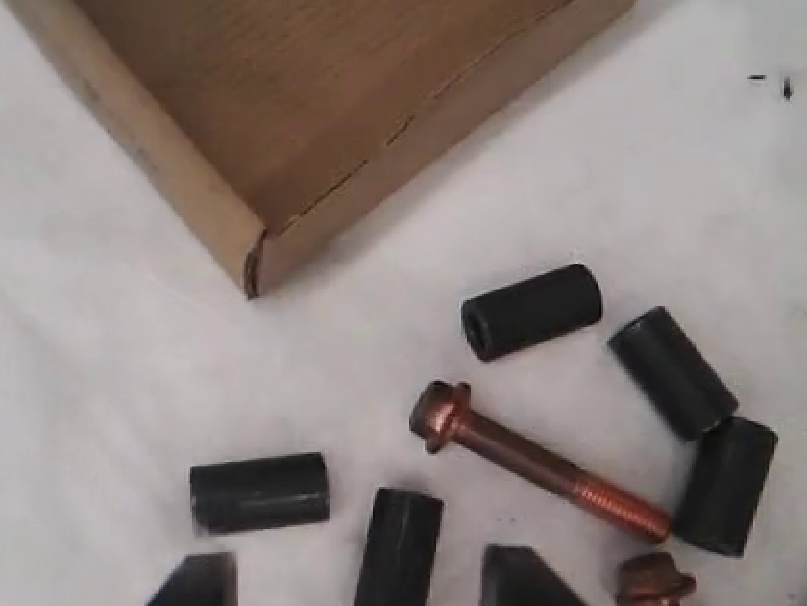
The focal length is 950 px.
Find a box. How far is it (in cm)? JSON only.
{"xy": [310, 52], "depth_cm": 26.3}
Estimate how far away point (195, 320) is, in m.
0.25
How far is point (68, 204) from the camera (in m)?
0.25
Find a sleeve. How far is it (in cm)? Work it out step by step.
Location: (398, 562)
Opposite edges: (364, 556), (432, 568)
Size in pixels = √((432 − 364)² + (568 − 556)²) = 69 px
Actual size ≈ 1.7 cm
Depth = focal length × actual size / size in pixels = 950 × 1.7 / 69 = 23.4 cm
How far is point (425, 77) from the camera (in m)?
0.27
